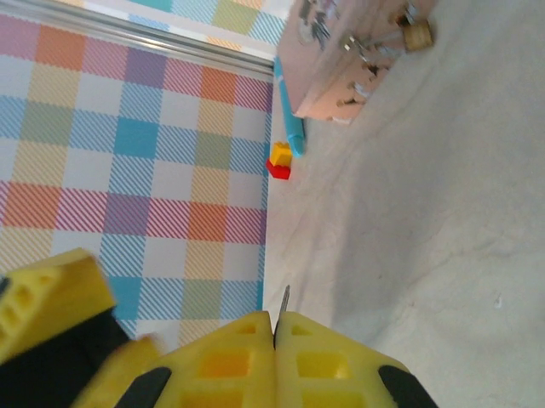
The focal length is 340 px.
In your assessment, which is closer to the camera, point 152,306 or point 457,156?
point 457,156

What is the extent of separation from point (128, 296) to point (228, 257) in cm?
22.7

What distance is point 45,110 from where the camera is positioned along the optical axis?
2.271ft

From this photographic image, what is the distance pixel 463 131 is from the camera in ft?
0.99

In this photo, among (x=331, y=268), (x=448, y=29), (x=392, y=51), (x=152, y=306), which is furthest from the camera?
(x=152, y=306)

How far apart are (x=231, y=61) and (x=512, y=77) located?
70.2 centimetres

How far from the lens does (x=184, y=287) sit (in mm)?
733

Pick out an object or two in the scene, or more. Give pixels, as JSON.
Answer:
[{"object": "key", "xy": [285, 302]}]

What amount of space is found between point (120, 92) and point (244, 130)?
300 millimetres

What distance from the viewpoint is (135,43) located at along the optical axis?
779 millimetres

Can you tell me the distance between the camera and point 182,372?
0.205ft

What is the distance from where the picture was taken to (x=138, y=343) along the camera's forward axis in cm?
12.8

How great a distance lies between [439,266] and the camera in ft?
1.02

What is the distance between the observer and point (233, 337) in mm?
76

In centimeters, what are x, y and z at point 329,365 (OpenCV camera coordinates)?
(1.3, 3.5, 7.2)

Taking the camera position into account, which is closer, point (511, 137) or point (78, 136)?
point (511, 137)

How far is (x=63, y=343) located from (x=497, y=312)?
0.975ft

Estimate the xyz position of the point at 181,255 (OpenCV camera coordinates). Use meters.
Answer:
(-0.192, 0.112, 0.742)
